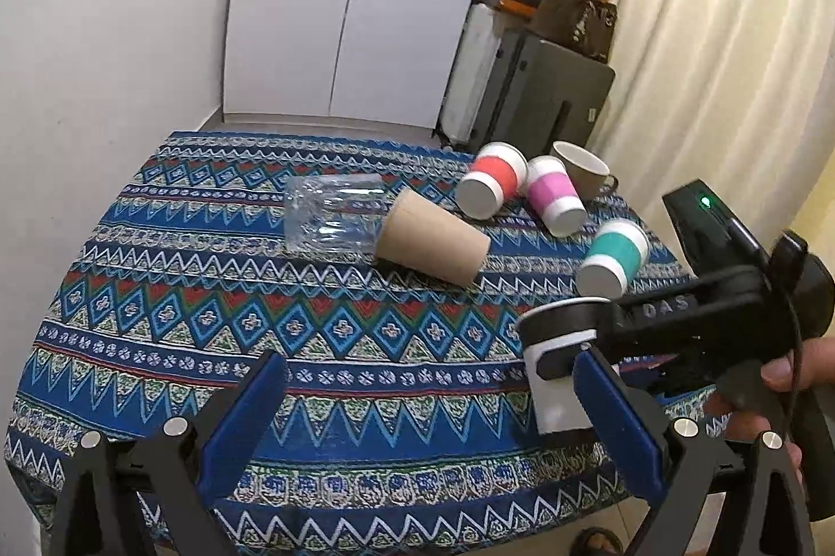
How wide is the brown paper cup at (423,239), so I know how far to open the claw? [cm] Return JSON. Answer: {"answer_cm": 6}
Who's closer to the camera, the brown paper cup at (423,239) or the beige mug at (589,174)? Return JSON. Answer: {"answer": "brown paper cup"}
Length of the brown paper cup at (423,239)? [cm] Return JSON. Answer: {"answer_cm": 9}
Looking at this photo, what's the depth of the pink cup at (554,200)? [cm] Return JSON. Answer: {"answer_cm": 41}
